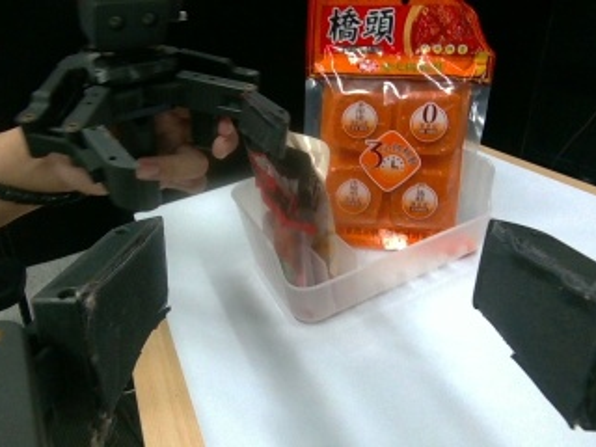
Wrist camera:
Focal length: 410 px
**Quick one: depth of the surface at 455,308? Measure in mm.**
367 mm.

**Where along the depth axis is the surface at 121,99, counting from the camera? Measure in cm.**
21.8 cm.

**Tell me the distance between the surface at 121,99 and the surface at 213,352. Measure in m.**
0.229 m.

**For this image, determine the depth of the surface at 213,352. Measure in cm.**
35.4 cm.

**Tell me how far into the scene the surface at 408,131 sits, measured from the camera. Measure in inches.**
16.2 in.

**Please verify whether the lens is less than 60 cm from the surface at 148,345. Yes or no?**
Yes.

